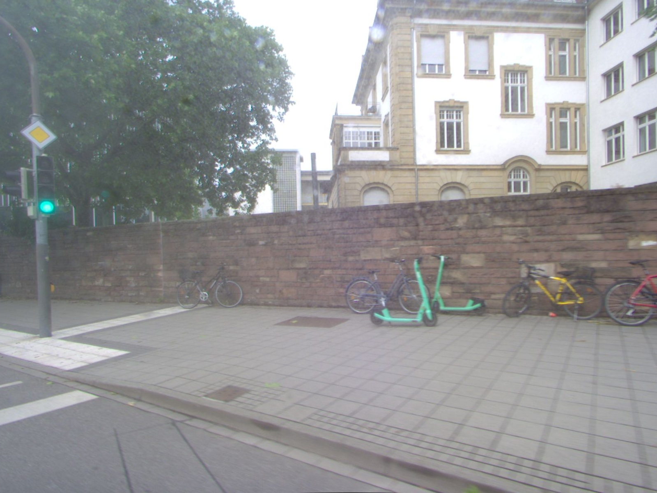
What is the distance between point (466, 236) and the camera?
26.4 ft

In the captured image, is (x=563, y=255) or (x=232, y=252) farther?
(x=232, y=252)

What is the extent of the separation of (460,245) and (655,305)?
10.8 feet

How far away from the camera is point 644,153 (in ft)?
65.7

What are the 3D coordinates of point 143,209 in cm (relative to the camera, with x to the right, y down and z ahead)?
(-745, -144, 1673)

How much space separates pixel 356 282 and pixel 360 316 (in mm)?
693

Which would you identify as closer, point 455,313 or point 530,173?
point 455,313

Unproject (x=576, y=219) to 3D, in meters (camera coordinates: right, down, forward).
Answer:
(4.55, -0.48, 7.19)

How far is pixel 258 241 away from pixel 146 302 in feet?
13.7

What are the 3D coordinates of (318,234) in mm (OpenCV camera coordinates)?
(-230, -277, 9541)

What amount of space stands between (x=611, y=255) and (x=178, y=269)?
34.0ft

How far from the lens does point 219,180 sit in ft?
64.7

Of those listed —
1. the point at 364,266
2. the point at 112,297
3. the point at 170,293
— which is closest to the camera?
the point at 364,266

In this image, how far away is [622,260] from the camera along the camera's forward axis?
22.5 feet

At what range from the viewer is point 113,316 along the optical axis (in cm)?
994

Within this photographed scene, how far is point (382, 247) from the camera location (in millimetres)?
8872

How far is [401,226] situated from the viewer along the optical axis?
8675 millimetres

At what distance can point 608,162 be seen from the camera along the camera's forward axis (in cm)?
2271

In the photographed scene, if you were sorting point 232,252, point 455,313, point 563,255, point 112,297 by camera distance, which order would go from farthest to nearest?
1. point 112,297
2. point 232,252
3. point 455,313
4. point 563,255

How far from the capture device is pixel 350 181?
2325cm

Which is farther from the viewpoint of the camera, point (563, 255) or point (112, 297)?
point (112, 297)

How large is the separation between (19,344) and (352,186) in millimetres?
17884

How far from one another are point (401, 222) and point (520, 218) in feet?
7.71
